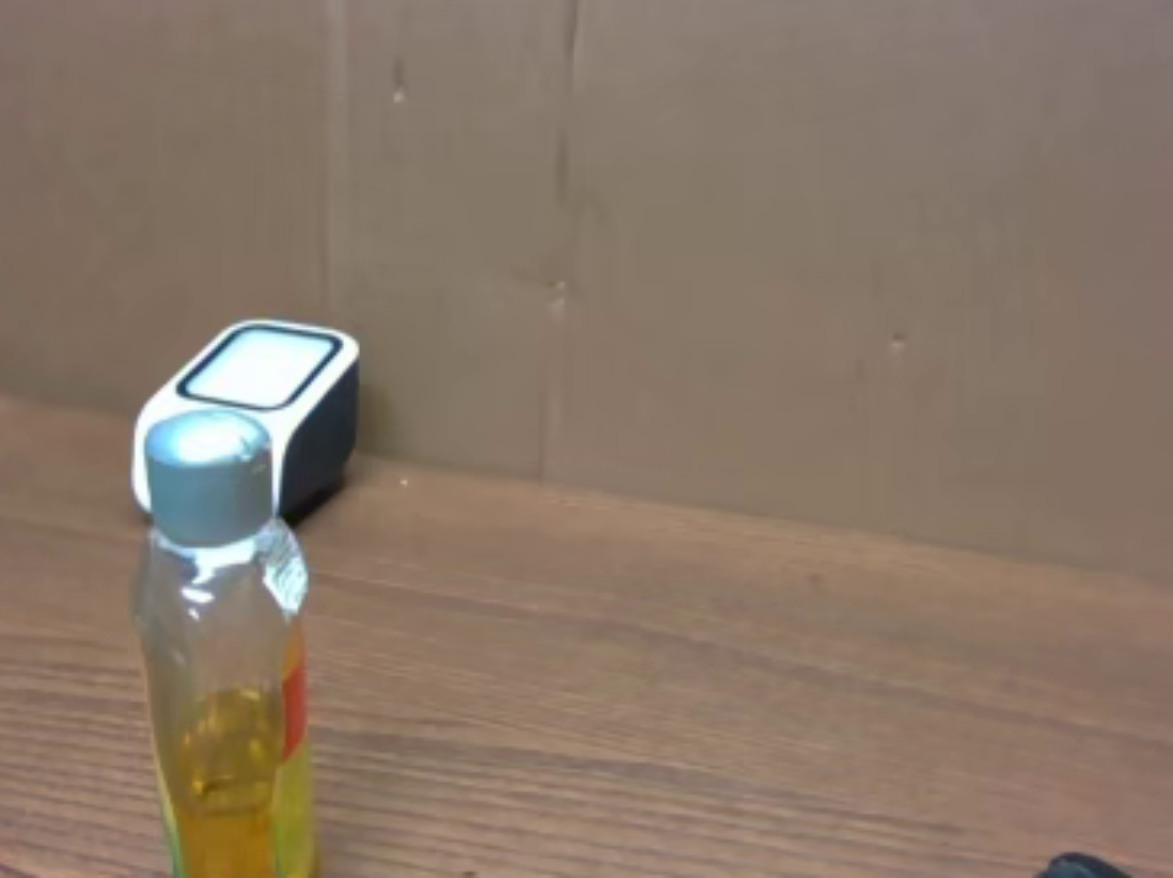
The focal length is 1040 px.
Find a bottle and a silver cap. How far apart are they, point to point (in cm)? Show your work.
Bottle: pixel (222, 584), depth ≈ 26.3 cm
Silver cap: pixel (206, 447), depth ≈ 25.4 cm
Gap in the image plane ≈ 3.4 cm
Depth gap = 26.3 - 25.4 = 0.9 cm
Straight-line distance = √(gap in the image plane² + depth gap²) = √(3.4² + 0.9²) = 3.5 cm
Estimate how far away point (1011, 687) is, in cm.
47.6
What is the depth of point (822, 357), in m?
0.586
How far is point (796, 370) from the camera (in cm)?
59.2
